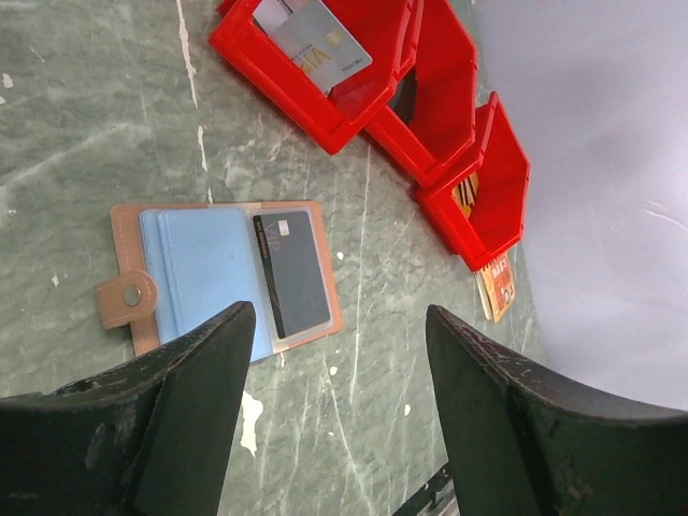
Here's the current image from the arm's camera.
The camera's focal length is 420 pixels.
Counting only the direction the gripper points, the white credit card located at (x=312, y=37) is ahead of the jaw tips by 20 cm.
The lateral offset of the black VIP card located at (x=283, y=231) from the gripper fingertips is 5 cm to the left.
